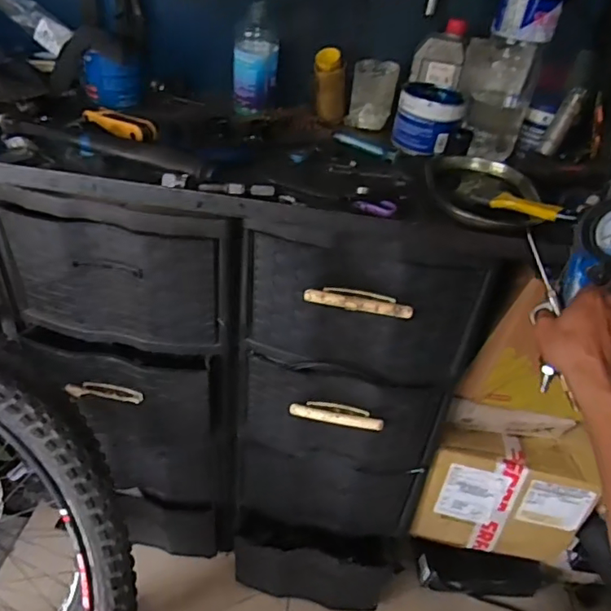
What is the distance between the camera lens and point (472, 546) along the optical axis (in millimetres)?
1035

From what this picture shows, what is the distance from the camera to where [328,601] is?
1076 mm

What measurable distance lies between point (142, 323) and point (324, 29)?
579 mm

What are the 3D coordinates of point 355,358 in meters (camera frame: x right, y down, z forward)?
(0.073, 0.077, 0.783)

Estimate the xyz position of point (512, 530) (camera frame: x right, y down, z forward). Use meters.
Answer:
(0.431, 0.468, 1.113)

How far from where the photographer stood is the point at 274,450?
0.92 metres

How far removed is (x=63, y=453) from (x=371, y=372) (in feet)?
1.43

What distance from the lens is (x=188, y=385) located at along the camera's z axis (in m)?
0.81

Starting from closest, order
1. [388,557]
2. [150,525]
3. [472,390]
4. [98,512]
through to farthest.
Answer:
[98,512] → [472,390] → [388,557] → [150,525]

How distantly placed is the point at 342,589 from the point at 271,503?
0.25m

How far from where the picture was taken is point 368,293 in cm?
71.0

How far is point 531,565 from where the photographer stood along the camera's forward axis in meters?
1.10

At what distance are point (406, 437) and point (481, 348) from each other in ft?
0.61

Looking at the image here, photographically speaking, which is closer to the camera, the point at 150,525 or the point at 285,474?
the point at 285,474

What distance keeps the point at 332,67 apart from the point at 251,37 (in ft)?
0.46

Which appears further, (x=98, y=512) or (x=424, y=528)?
(x=424, y=528)

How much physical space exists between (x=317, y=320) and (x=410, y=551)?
2.286ft

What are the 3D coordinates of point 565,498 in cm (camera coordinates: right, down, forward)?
(43.0, 31.8, 88.5)

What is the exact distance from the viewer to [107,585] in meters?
0.72

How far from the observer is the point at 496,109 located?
837 millimetres

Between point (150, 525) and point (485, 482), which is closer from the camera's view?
point (485, 482)

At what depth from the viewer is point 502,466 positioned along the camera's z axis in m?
0.88

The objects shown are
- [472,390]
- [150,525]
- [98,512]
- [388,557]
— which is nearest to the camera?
[98,512]
